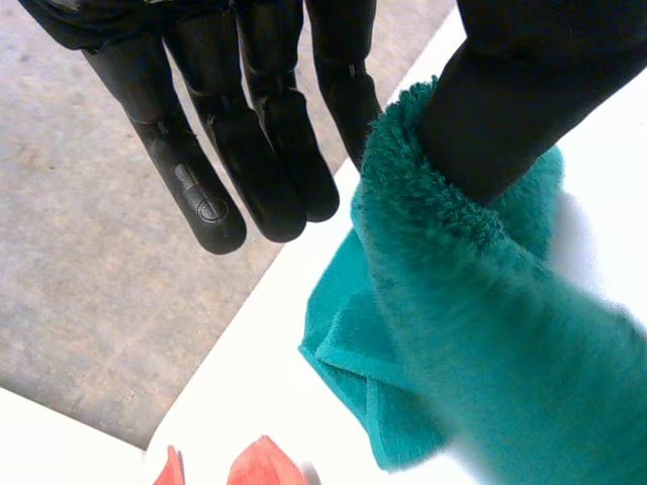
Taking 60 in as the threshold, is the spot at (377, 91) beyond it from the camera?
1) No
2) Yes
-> 1
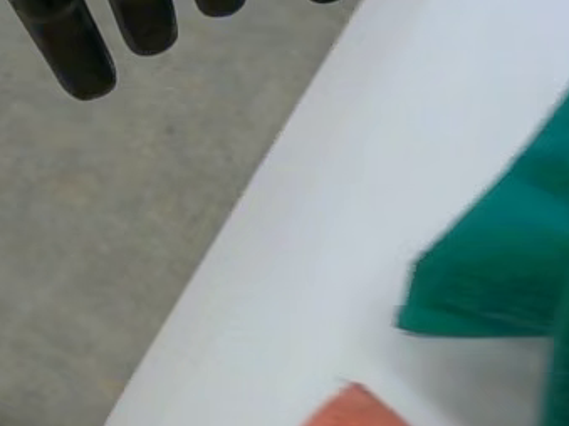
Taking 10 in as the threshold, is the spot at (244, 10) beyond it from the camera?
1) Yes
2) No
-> 1
